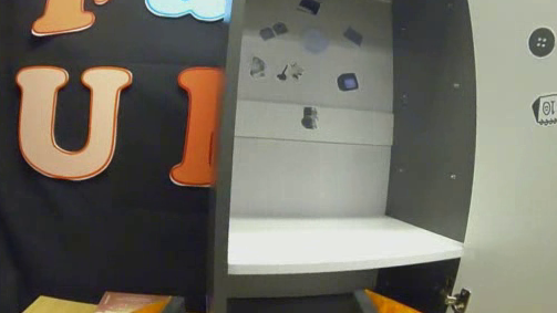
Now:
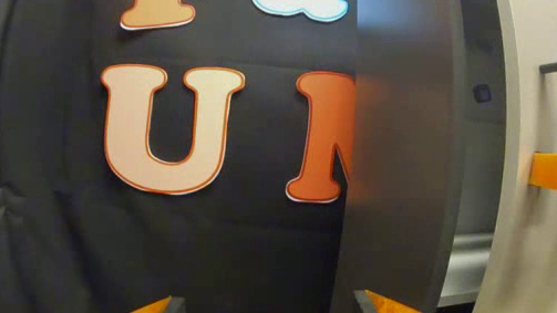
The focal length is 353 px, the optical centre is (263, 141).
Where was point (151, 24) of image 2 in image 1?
[56, 30]
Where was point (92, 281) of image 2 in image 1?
[17, 261]
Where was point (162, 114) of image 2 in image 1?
[64, 109]
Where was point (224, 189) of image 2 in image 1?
[116, 175]
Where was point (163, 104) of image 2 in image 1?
[64, 101]
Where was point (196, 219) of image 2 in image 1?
[95, 202]
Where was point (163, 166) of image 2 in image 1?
[66, 155]
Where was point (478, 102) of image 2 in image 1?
[343, 90]
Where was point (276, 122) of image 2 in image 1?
[159, 114]
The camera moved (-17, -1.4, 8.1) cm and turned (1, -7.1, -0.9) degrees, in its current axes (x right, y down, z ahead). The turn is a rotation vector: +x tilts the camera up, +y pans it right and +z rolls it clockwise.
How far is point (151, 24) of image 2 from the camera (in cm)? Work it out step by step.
In image 1: (56, 30)
Lens distortion: too large to triangulate
Depth ≈ 75.7 cm
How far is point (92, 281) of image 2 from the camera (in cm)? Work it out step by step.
In image 1: (17, 261)
Lens distortion: too large to triangulate
Depth ≈ 73.9 cm
